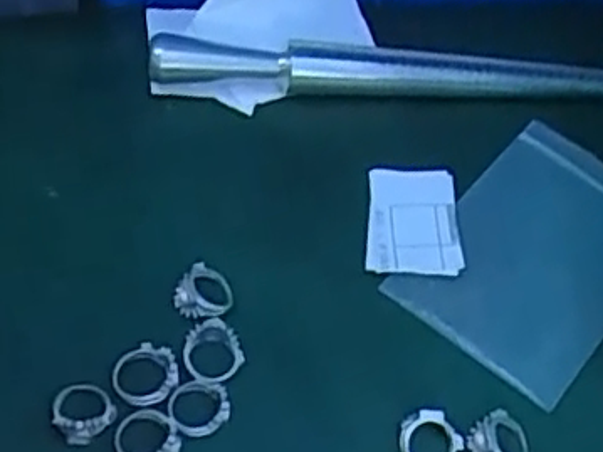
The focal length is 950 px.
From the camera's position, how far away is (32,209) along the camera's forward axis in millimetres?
382

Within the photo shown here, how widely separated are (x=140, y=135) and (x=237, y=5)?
7.6 cm

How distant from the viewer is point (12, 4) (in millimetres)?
441

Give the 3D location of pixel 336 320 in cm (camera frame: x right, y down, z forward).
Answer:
(1.4, 3.6, 36.6)

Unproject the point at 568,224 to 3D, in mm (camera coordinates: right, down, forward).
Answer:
(113, 0, 408)

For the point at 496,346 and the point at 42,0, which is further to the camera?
the point at 42,0

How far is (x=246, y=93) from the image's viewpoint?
42.7 cm

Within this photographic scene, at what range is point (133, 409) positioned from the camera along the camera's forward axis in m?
0.336

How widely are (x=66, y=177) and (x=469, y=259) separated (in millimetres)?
170

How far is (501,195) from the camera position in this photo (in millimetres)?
411

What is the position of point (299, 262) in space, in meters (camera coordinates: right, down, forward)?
(-0.001, 0.015, 0.378)

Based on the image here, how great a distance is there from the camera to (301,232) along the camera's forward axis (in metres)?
0.386

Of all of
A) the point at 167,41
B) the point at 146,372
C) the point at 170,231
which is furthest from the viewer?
the point at 167,41

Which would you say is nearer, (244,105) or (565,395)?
(565,395)

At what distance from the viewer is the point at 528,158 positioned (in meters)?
0.427

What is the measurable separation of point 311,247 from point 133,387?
0.092m

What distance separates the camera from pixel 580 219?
1.348ft

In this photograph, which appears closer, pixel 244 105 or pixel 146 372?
pixel 146 372

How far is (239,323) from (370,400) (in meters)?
0.057

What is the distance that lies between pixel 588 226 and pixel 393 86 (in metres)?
0.103

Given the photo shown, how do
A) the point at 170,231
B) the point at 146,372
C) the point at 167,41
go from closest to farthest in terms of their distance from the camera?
the point at 146,372 → the point at 170,231 → the point at 167,41

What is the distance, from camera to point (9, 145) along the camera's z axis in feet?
1.328
